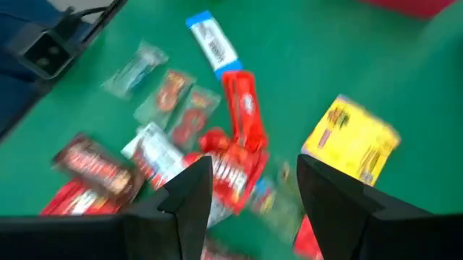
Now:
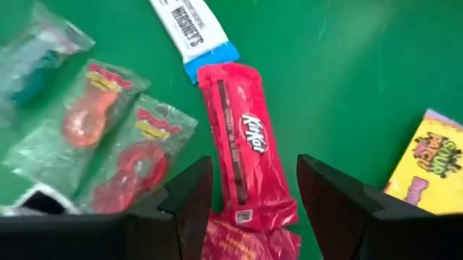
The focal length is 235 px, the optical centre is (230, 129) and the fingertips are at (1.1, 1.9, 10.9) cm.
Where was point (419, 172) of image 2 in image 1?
[328, 127]
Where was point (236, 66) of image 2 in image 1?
[241, 72]
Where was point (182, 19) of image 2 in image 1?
[213, 48]
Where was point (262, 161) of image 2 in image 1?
[250, 118]
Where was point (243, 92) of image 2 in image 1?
[244, 85]
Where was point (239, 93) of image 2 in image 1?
[242, 86]
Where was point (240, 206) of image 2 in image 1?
[240, 134]
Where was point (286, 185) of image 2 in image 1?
[262, 127]
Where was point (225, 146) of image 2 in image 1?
[233, 111]
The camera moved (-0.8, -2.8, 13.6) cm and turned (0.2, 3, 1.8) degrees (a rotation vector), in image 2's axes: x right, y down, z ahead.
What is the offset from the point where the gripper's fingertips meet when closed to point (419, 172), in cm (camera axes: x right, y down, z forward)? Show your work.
Same point in image 1: (328, 127)
Lens distortion: small
With the camera's turn undone = (328, 127) rotated by (-0.2, -3, -1.8) degrees = (314, 125)
Parallax in x = 314 - 419 = -105 px
Pixels from centre = 314 - 230 = 84 px
Depth = (focal length * move right - pixels from centre * move ahead) / parallax = (235 * (-0.8) - 84 * 13.6) / (-105) = (-188 - 1142.4) / (-105) = -1330.4 / (-105) = 12.7 cm
Right of the camera = (x - centre x) * depth / focal length = (419 - 230) * 12.7 / 235 = 10.2 cm
Down from the camera = (y - centre y) * depth / focal length = (172 - 129) * 12.7 / 235 = 2.3 cm
Offset = (right, down, depth) - fingertips = (10.2, 2.3, 12.7) - (1.1, 1.9, 10.9) = (9.1, 0.4, 1.8) cm
Between the fingers? no
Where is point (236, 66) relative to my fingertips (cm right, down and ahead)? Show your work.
Same point in image 1: (241, 72)
Lens distortion: small
With the camera's turn undone = (241, 72) rotated by (-0.2, -3, -1.8) degrees = (227, 73)
Parallax in x = 227 - 236 = -9 px, too small to triangulate
Estimated depth ~ 13.5 cm
Right of the camera = (x - centre x) * depth / focal length = (236 - 230) * 13.5 / 235 = 0.3 cm
Down from the camera = (y - centre y) * depth / focal length = (66 - 129) * 13.5 / 235 = -3.6 cm
Offset = (right, down, depth) - fingertips = (0.3, -3.6, 13.5) - (1.1, 1.9, 10.9) = (-0.8, -5.5, 2.6) cm
Between the fingers? no
